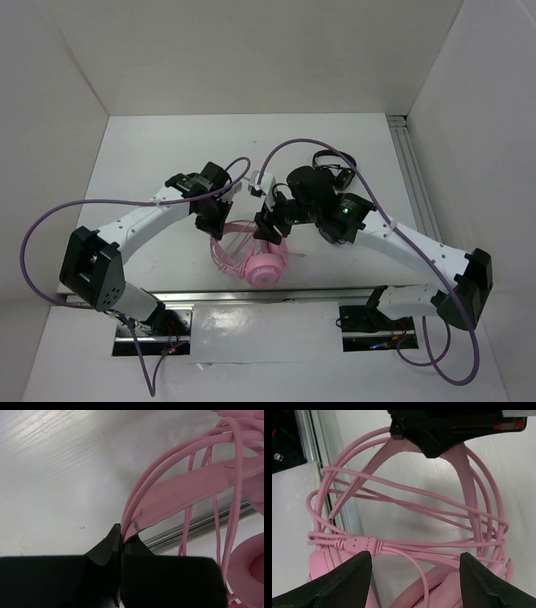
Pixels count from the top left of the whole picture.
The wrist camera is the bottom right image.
How far back from the lens is the spot at pixel 445,534 (millimeters)?
Answer: It's about 360 millimetres away.
the depth at the spot at pixel 486,588 (millimeters)?
Answer: Depth: 88 millimetres.
How far from the spot at pixel 450,436 is the spot at pixel 300,552 (millimeters)?
Answer: I get 269 millimetres.
Kindly provide the distance between the spot at pixel 279,453 and the spot at pixel 306,438. Give it in millimeters.
Answer: I get 47 millimetres.
